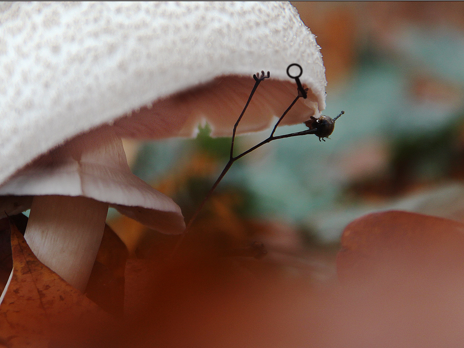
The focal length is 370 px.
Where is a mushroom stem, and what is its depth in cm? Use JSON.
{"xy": [66, 235], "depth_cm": 7.1}
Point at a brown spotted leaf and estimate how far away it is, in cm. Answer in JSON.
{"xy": [41, 308], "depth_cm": 6.1}
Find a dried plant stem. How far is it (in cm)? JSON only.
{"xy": [246, 152], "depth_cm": 7.7}
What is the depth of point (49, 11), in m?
0.054
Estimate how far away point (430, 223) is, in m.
0.083
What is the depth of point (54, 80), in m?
0.050
